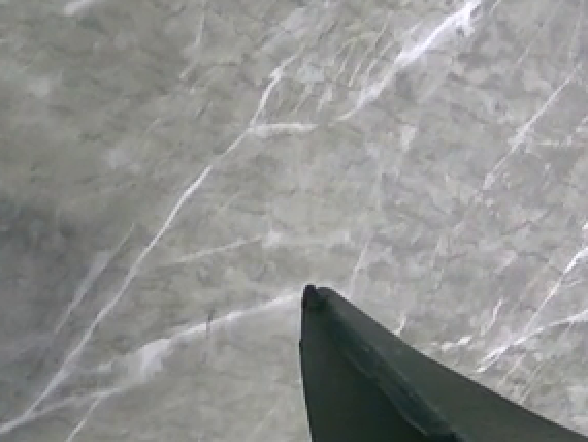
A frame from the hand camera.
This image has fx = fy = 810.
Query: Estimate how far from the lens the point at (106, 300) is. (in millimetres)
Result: 288 millimetres
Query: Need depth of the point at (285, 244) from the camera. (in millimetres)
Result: 327 millimetres
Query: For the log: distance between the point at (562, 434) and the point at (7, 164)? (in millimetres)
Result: 212 millimetres
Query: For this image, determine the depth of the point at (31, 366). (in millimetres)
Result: 277 millimetres
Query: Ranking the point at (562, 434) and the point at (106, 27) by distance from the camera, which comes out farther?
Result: The point at (106, 27)
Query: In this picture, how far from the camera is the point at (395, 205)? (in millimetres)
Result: 355 millimetres
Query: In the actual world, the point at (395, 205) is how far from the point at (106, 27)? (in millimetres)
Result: 149 millimetres
